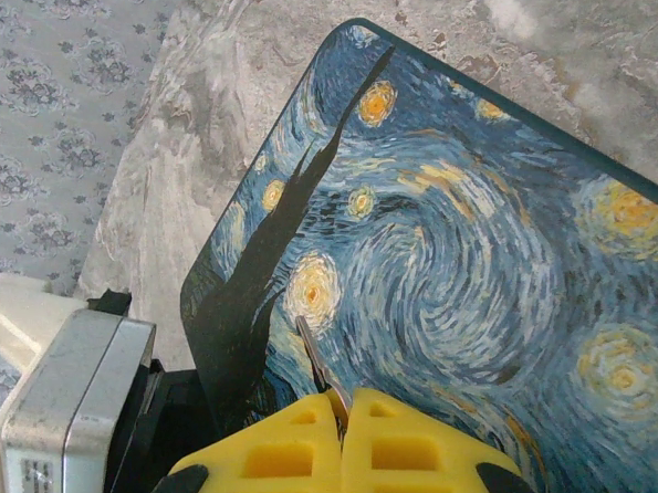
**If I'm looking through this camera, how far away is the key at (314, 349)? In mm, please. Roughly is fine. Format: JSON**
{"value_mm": 117}

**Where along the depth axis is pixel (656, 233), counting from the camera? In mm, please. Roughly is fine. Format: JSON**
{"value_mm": 70}

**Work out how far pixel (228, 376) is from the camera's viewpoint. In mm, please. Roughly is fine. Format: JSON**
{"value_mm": 146}

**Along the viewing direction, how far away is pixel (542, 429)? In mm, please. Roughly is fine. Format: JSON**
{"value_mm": 75}

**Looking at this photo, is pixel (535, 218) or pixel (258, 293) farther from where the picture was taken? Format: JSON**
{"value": "pixel (258, 293)"}

